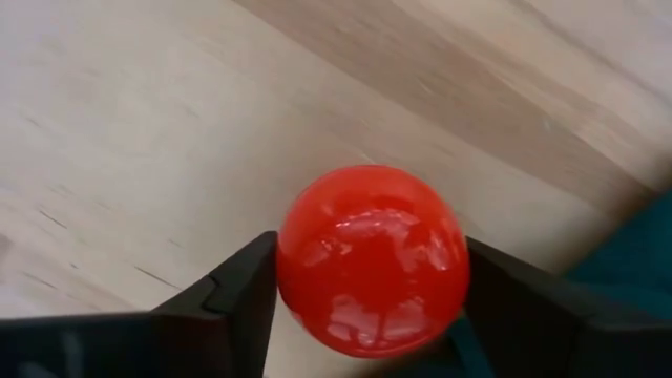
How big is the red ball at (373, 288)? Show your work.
Actual span ≈ 4.9 cm
Edges: (373, 166), (373, 357)
Span in pixels = 357 - 166 = 191 px
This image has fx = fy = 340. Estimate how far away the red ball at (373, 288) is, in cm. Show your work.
Depth = focal length · actual span / span in pixels = 340 · 4.9 / 191 = 8.7 cm
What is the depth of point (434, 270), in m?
0.08
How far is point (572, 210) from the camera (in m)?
0.13
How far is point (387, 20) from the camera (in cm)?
11.5
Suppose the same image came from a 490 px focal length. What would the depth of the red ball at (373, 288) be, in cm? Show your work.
Depth = focal length · actual span / span in pixels = 490 · 4.9 / 191 = 12.6 cm
